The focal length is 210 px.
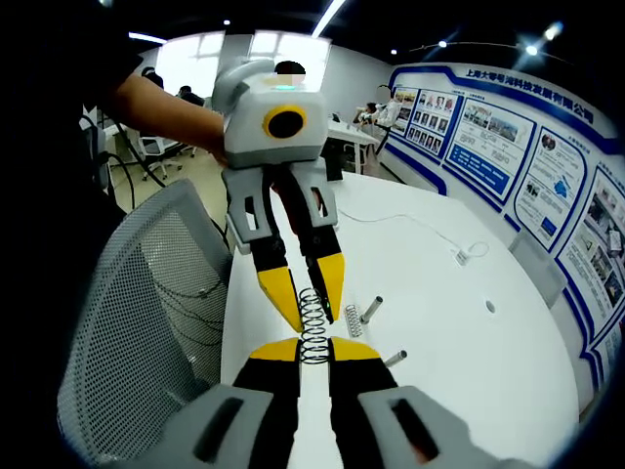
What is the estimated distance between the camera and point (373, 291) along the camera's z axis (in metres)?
0.35

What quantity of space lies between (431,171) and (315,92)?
128.31 inches

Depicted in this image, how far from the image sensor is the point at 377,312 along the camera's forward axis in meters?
0.32

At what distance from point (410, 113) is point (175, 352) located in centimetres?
421.4

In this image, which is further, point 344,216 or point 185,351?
point 344,216

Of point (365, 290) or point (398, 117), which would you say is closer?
point (365, 290)

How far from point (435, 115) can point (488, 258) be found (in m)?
2.99

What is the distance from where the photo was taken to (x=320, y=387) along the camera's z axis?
0.21m

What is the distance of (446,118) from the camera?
2.16 meters

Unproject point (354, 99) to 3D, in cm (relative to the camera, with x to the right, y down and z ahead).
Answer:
(84.9, -320.6, 376.4)

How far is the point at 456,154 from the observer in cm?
211.3

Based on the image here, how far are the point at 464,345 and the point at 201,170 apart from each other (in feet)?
9.80

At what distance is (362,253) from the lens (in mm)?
434

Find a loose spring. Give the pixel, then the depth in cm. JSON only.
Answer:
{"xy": [352, 315], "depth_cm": 30.1}

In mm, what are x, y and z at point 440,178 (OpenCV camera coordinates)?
(1793, -916, 2471)

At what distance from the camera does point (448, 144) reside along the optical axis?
2.22 metres

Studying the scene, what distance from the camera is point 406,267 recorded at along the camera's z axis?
0.43 meters

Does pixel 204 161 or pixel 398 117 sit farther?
pixel 398 117
